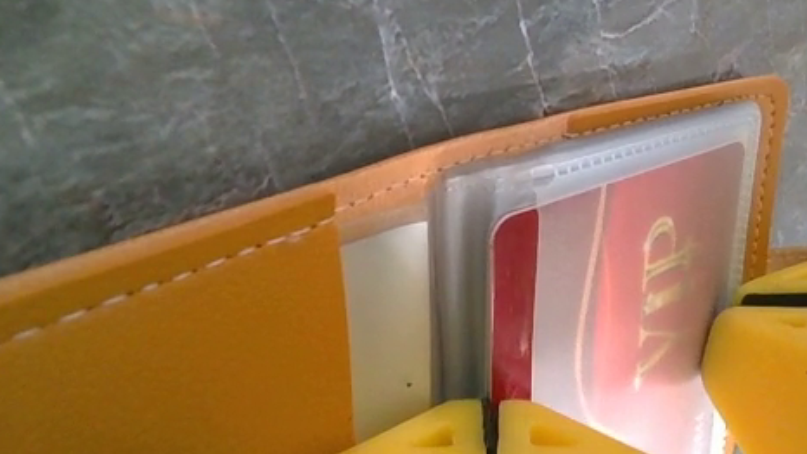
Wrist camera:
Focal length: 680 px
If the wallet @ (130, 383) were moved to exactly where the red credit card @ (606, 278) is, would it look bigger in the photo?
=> no
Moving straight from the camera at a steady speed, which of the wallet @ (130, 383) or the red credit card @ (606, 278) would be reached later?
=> the red credit card
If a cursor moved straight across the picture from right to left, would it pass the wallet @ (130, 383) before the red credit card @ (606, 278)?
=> no
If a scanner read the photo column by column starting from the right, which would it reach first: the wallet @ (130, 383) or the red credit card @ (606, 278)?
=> the red credit card
